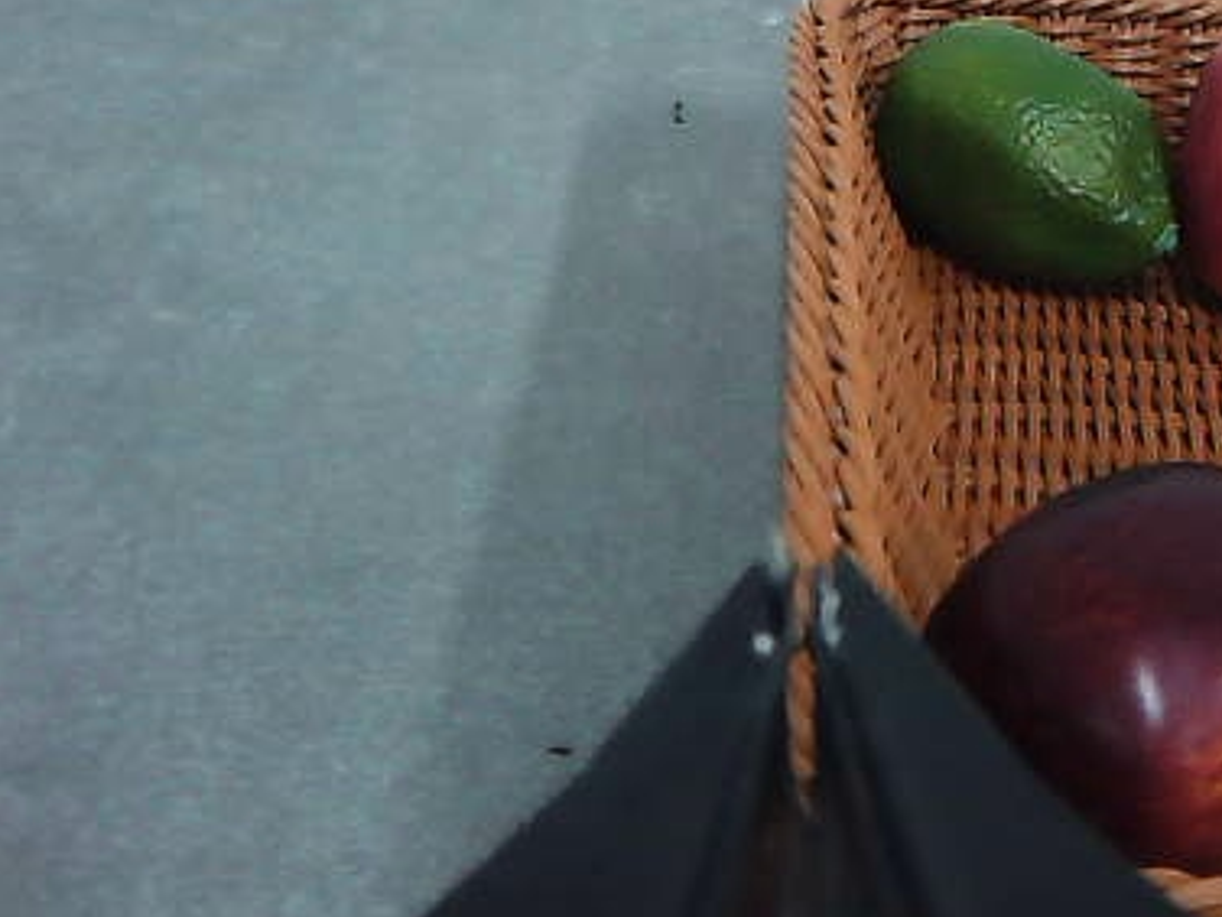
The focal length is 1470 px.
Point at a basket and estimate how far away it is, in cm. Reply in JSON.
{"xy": [957, 395], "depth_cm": 33.5}
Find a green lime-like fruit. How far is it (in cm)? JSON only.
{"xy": [1022, 154], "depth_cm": 34.9}
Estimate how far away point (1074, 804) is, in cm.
19.8
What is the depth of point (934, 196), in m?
0.368
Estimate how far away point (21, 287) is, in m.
0.361
